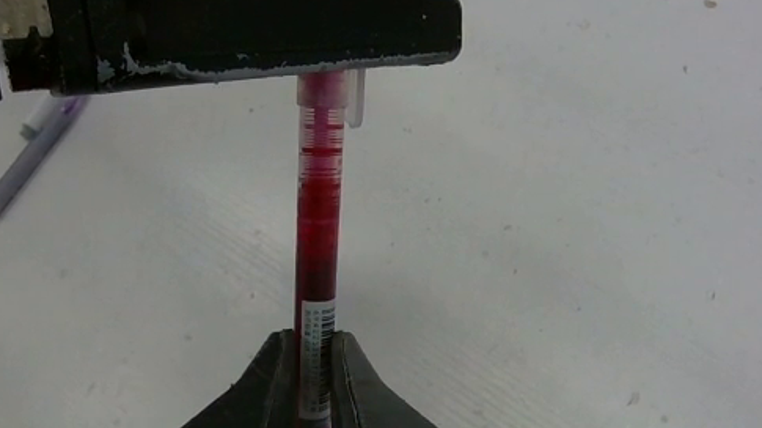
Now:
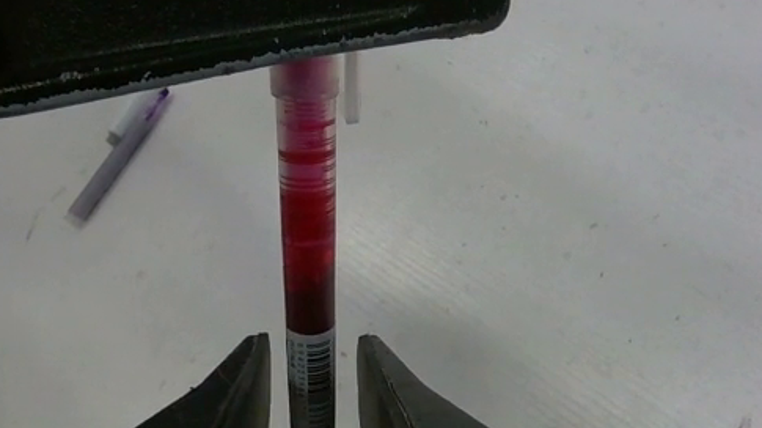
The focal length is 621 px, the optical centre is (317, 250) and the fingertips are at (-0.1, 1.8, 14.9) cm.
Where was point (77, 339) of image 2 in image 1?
out of view
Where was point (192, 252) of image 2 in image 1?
[121, 250]
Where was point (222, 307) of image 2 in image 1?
[156, 305]
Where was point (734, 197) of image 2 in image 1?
[622, 204]
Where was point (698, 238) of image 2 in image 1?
[594, 239]
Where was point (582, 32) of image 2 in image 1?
[494, 51]
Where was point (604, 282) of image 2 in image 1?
[517, 278]
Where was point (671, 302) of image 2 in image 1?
[573, 296]
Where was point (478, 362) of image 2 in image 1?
[411, 353]
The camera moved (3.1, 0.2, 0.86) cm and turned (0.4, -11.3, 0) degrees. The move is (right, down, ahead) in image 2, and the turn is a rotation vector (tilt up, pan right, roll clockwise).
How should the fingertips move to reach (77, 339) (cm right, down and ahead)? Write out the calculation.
Same point in image 1: out of view, so can't triangulate
Estimated depth ≈ 36.2 cm
Right of the camera = (x − centre x) × depth / focal length = (77 − 317) × 36.2 / 621 = -14.0 cm
Down from the camera = (y − centre y) × depth / focal length = (339 − 250) × 36.2 / 621 = 5.2 cm
Offset = (right, down, depth) − fingertips = (-14.0, 5.2, 36.2) − (-0.1, 1.8, 14.9) = (-13.9, 3.4, 21.3) cm
Between the fingers? no
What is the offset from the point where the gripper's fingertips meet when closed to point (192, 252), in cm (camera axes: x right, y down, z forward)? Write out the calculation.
Same point in image 1: (121, 250)
Lens distortion: small
Corrected for the turn = (121, 250) rotated by (-0.4, 11.3, 0) degrees = (249, 254)
Disparity in x = 249 − 192 = 57 px
Pixels from centre = 249 − 317 = -68 px
Depth = (focal length × move right − pixels from centre × move ahead) / disparity = (621 × 3.1 − (-68) × 0.86) / 57 = (1925.1 − (-58.48)) / 57 = 1983.58 / 57 = 34.8 cm
Right of the camera = (x − centre x) × depth / focal length = (192 − 317) × 34.8 / 621 = -7.0 cm
Down from the camera = (y − centre y) × depth / focal length = (252 − 250) × 34.8 / 621 = 0.1 cm
Offset = (right, down, depth) − fingertips = (-7.0, 0.1, 34.8) − (-0.1, 1.8, 14.9) = (-6.9, -1.7, 19.9) cm
Between the fingers? no
